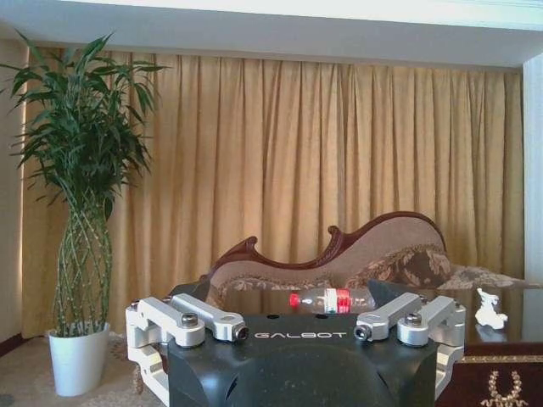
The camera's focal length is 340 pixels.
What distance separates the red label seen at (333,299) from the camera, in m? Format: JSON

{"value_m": 0.821}

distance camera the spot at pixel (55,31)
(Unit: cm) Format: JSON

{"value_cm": 230.3}

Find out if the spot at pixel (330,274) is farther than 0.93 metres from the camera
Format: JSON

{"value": true}

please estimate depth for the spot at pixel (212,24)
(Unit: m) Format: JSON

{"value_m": 2.170}

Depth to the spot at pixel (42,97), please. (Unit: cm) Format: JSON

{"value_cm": 186.3}

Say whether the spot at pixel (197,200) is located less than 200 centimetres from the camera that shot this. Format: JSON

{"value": false}

